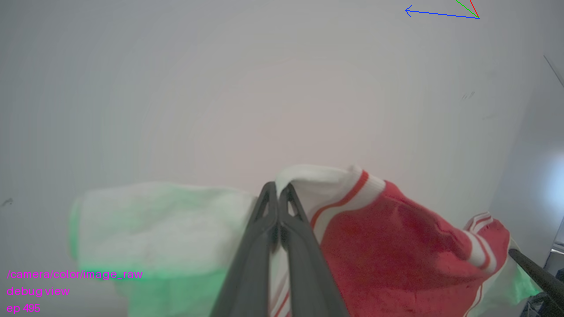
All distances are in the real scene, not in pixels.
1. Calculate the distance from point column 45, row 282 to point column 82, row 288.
2.8 cm
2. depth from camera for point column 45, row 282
16.6 cm
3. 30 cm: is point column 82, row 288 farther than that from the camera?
no
